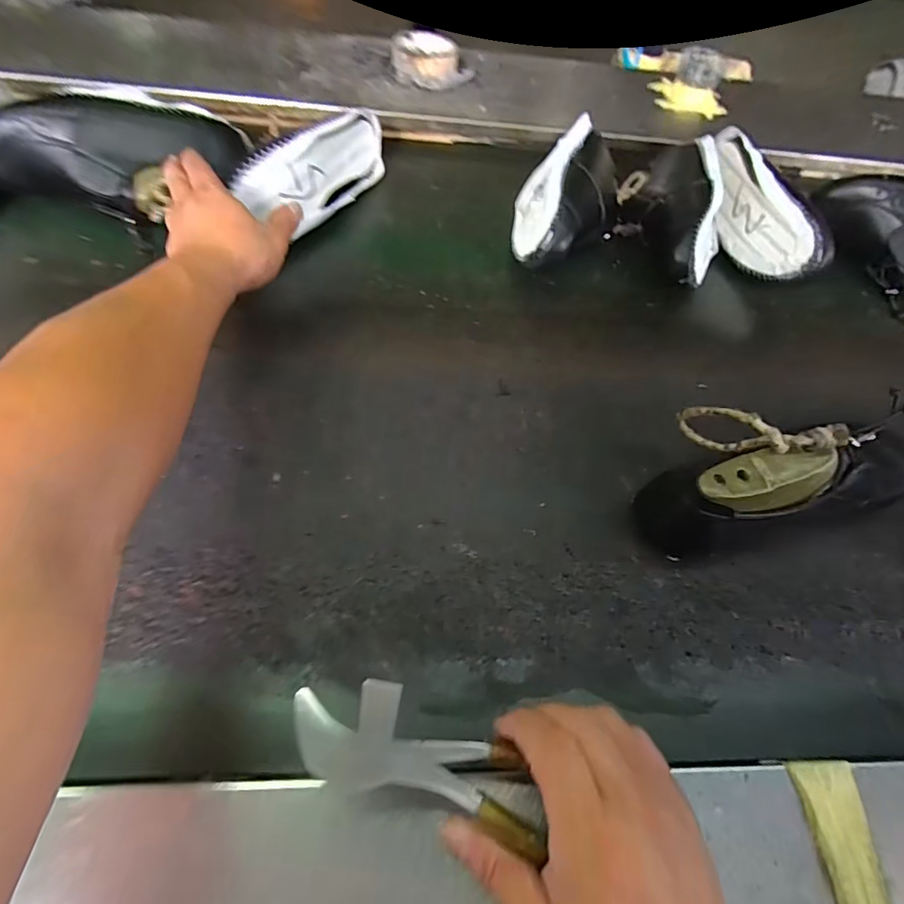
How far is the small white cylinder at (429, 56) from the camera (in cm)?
65.8
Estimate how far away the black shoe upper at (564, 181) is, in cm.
53.3
